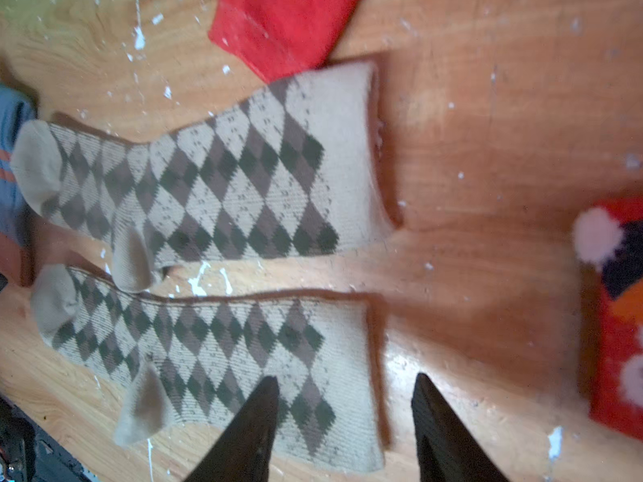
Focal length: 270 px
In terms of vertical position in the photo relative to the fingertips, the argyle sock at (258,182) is further up.
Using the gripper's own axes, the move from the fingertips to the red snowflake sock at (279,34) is 1.3 inches to the left, 4.3 inches up and 3.7 inches forward.
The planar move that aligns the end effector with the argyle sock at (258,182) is 1.9 inches to the left and 1.8 inches up.
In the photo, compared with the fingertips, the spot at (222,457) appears lower.
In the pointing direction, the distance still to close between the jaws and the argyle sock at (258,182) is 3.2 inches.
